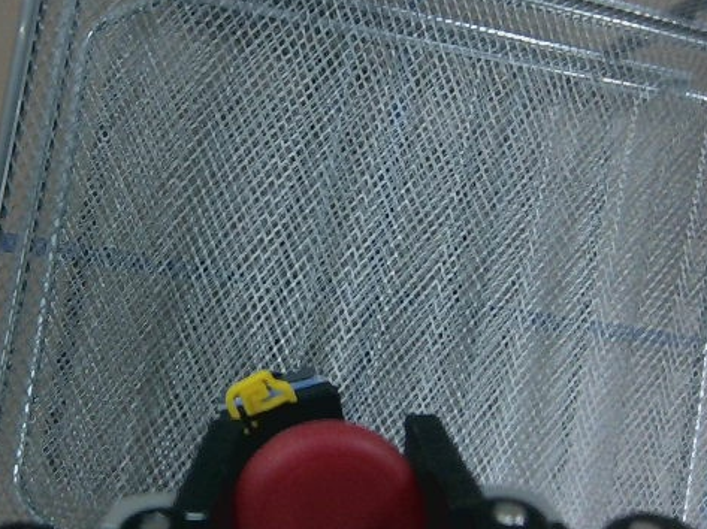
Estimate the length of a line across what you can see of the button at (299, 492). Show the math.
Physical span ~ 3.4 cm
Opposite edges: (235, 492), (416, 492)
Apparent span = 416 - 235 = 181 px
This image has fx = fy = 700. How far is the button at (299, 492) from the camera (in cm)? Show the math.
Depth = focal length * physical span / apparent span = 700 * 3.4 / 181 = 13.1 cm
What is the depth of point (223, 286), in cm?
36.2
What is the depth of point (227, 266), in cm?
36.2
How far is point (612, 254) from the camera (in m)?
0.390
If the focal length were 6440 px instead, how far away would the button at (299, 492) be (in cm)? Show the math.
Depth = focal length * physical span / apparent span = 6440 * 3.4 / 181 = 121.0 cm
